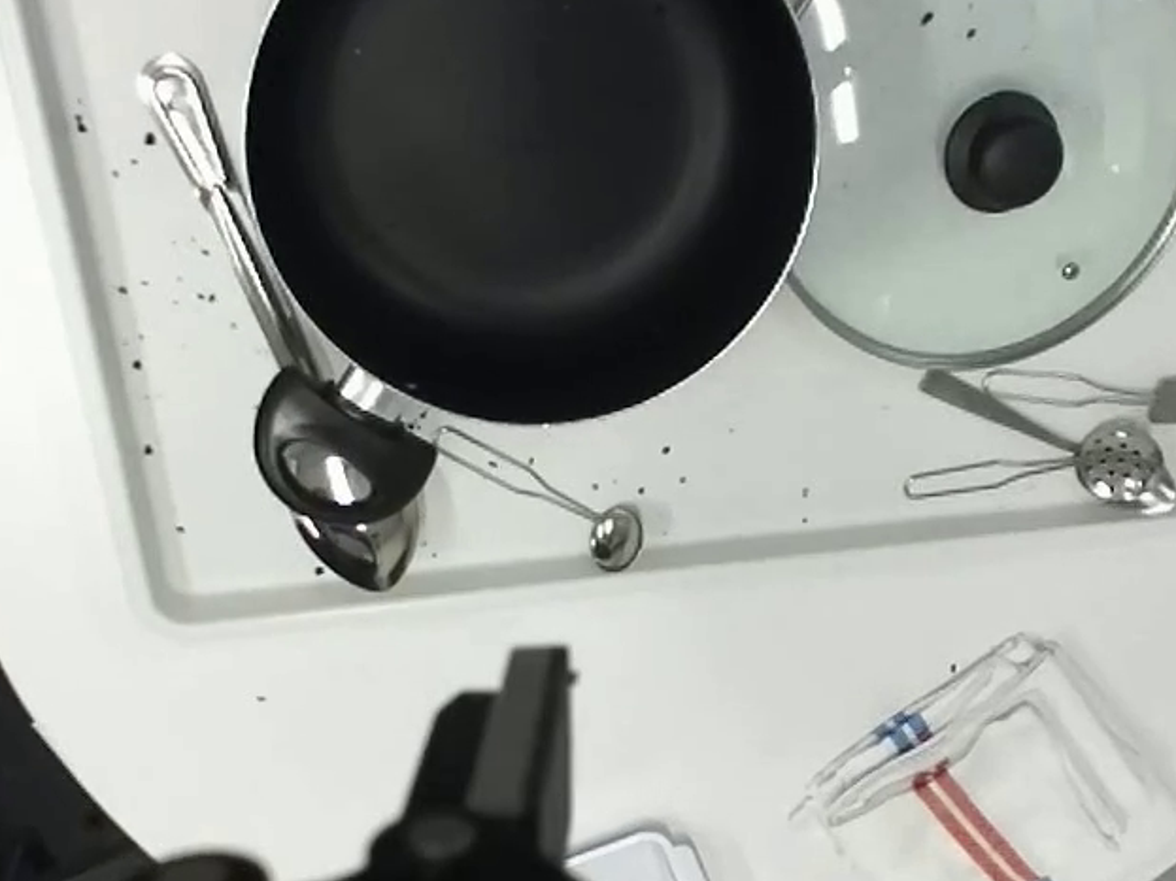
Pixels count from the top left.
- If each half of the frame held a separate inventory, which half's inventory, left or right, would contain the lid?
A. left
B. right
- B
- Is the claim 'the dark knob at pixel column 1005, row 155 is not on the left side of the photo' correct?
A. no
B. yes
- B
